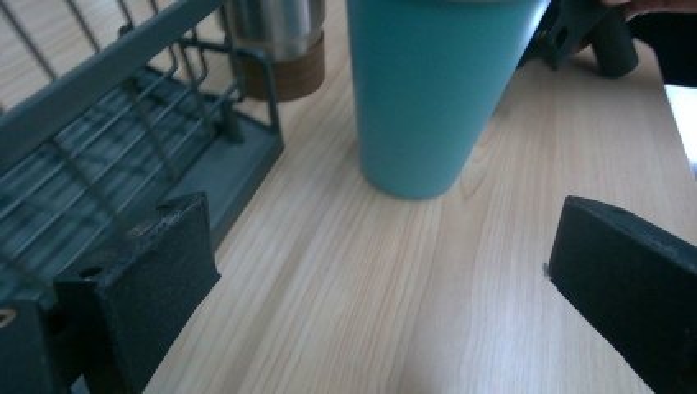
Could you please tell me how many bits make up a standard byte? Eight bits
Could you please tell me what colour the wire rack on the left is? Dark grey
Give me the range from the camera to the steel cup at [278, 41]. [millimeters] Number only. 216
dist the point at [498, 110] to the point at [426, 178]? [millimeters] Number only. 107
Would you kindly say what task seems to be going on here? The gripper seems to be approaching a cup on the table, perhaps to pick it up.
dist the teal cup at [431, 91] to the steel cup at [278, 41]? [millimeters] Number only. 124
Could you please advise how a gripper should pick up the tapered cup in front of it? Grip it gently around its sides, keeping it upright.
